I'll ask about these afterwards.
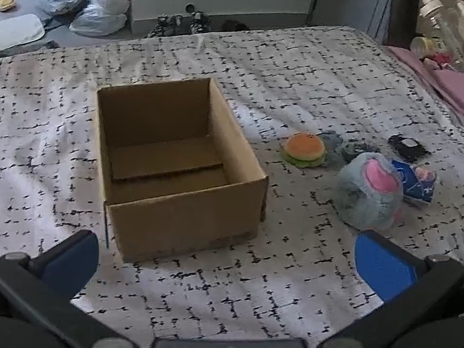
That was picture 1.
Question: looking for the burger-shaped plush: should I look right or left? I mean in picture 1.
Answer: Right

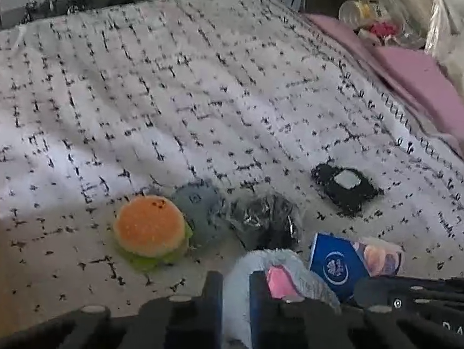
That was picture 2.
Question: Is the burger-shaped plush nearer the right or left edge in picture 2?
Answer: Left

